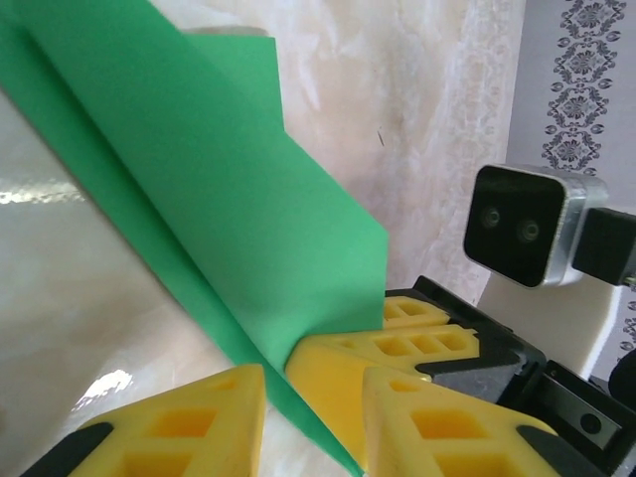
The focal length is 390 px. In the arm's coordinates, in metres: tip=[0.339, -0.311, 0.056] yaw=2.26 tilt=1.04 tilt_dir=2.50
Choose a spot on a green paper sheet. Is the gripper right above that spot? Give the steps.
Green paper sheet: at (164, 119)
Spot straight below the gripper: (197, 340)
Error right in the picture ≈ -0.013 m
Error up in the picture ≈ 0.061 m
Picture right, in the arm's axes = (cos(yaw), sin(yaw)) = (cos(2.26), sin(2.26)) = (-0.636, 0.772)
Picture up, in the arm's axes = (-sin(yaw), cos(yaw)) = (-0.772, -0.636)
Move = error right · picture right + error up · picture up = -0.013 · (-0.636, 0.772) + 0.061 · (-0.772, -0.636) = (-0.039, -0.049) m
New position = tip + move = (0.339, -0.311) + (-0.039, -0.049) = (0.300, -0.360) m
Length of the move = √((-0.039)² + (-0.049)²) = 0.063 m
Lined up (within 0.02 m)? 0.063 ≥ 0.02, so no
